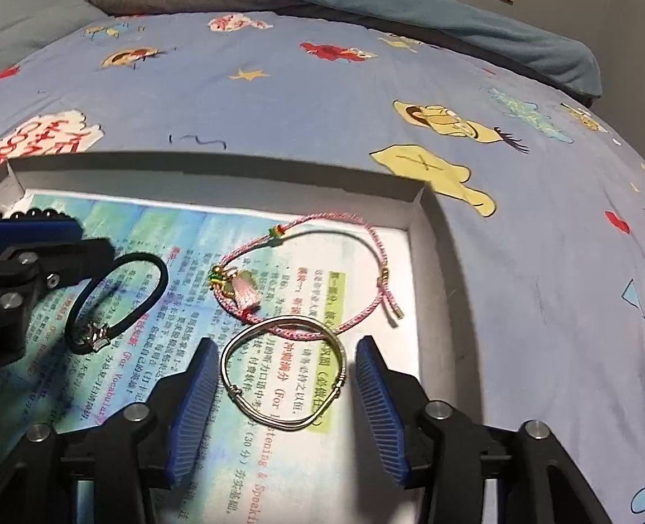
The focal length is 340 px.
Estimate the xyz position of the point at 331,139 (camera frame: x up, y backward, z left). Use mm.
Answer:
(98, -265, -8)

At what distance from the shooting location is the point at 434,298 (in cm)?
14.2

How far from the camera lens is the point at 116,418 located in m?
0.07

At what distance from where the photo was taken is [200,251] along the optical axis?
16.5 centimetres

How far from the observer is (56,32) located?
0.53 meters

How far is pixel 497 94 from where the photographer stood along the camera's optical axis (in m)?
0.48

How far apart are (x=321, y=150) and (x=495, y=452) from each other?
22.8 centimetres

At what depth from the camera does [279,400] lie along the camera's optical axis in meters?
0.12

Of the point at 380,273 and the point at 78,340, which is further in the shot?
the point at 380,273

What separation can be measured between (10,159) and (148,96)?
18.3cm

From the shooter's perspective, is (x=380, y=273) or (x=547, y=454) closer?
(x=547, y=454)

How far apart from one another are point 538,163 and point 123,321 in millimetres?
393

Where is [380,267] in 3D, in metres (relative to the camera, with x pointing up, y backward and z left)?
(-0.002, -0.169, -0.029)

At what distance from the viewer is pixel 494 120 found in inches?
14.78

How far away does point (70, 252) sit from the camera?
10.8 centimetres

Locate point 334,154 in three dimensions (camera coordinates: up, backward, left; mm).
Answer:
(80, -248, -10)

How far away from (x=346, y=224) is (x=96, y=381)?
14.5cm

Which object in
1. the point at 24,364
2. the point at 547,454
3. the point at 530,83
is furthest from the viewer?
the point at 530,83

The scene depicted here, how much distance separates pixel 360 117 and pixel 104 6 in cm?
105.3

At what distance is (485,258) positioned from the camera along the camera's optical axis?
0.19 m

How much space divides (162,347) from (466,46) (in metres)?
0.98

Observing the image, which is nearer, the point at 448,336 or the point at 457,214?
the point at 448,336

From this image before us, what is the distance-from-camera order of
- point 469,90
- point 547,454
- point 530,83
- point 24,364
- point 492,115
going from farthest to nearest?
point 530,83
point 469,90
point 492,115
point 24,364
point 547,454
